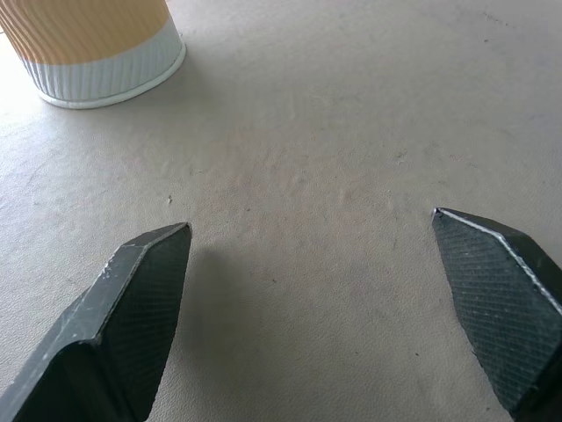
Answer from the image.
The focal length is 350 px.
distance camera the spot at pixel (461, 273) The spot at pixel (461, 273) has a depth from the camera of 0.084 m.
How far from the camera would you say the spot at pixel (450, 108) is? In this image, the depth of the spot at pixel (450, 108) is roughly 0.135 m.
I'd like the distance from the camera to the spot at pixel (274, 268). In camera coordinates, the spot at pixel (274, 268) has a depth of 0.105 m.
